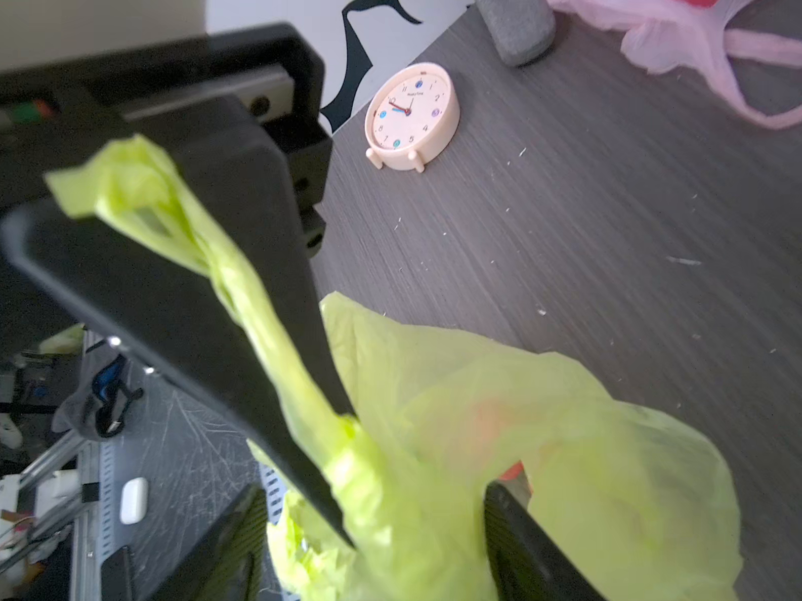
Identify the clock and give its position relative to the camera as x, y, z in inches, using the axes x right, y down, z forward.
(1.5, -9.3, 17.3)
